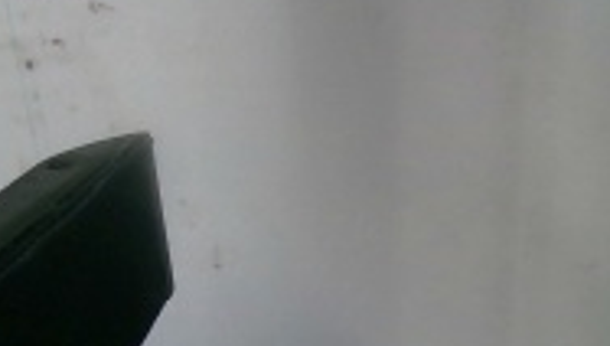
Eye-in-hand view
What's the camera's distance to point 181,204?
About 32.2 cm.
Give the depth of point 569,204 relative to the camera.
About 27.2 cm.
Tell me the distance from the viewpoint to point 428,66.
About 27.2 cm.
How far does point 569,204 sit from point 598,262?
About 2.8 cm.
Using depth, how far is point 181,204 from point 415,233?
About 10.2 cm.
Guess how far point 210,168 is from the lens.
About 31.2 cm.
Can you tell if point 389,200 is more than 10 cm away from the camera? Yes or no?
Yes.
